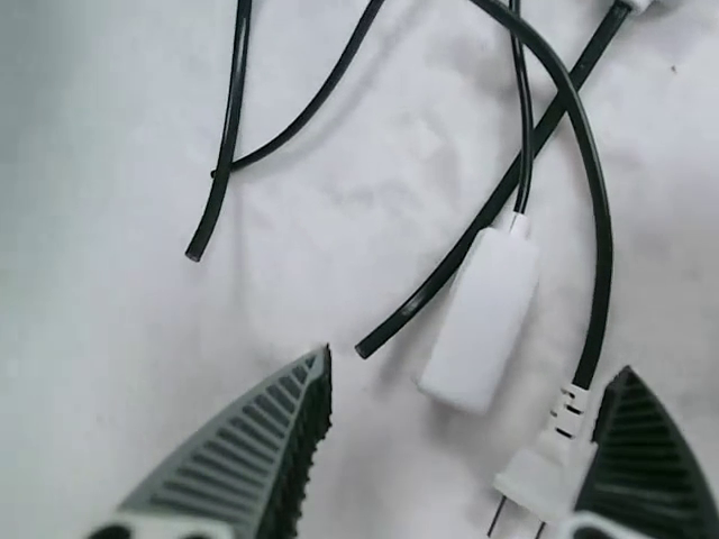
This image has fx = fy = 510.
(1) The spot at (670, 130) or the spot at (183, 180): which one is nearer the camera?
Solution: The spot at (670, 130)
(2) What distance is the spot at (376, 220) from the camera at? No need to be exact.
Solution: About 16 centimeters
(3) please estimate depth for the spot at (625, 192)
No need to be exact.
Solution: About 14 centimeters
(4) How far from the camera would you say the spot at (373, 164) is? No need to be exact.
Solution: About 16 centimeters
(5) How far away does the spot at (504, 217) sit from the point where this was shot? No need to be exact.
Solution: About 14 centimeters
